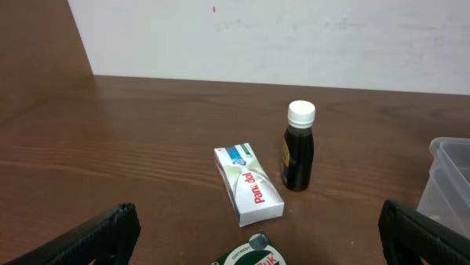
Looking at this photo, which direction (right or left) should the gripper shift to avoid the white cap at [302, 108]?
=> left
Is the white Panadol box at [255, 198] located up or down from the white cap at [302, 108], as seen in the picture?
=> down
